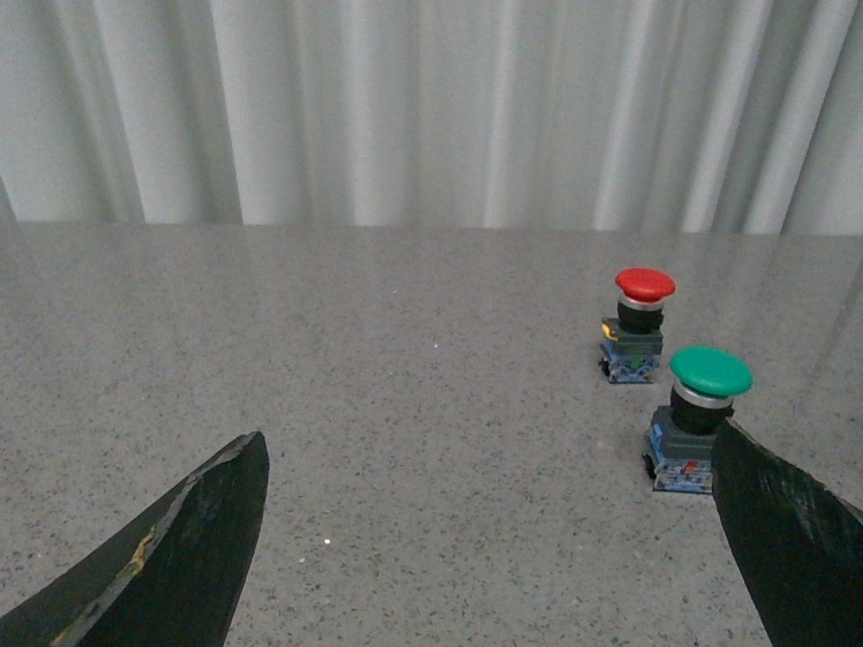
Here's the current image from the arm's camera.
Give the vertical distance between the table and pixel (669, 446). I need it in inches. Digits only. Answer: 1.3
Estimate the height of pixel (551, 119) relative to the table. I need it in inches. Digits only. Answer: 5.1
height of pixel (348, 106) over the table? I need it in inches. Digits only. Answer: 5.6
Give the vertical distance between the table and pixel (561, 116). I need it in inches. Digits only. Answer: 5.2
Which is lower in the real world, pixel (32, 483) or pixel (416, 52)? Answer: pixel (32, 483)
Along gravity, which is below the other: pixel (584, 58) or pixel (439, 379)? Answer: pixel (439, 379)
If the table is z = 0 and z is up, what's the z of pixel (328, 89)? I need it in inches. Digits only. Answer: 6.3
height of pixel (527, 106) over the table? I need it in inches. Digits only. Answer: 5.7
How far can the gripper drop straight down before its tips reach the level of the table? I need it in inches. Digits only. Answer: 6.0
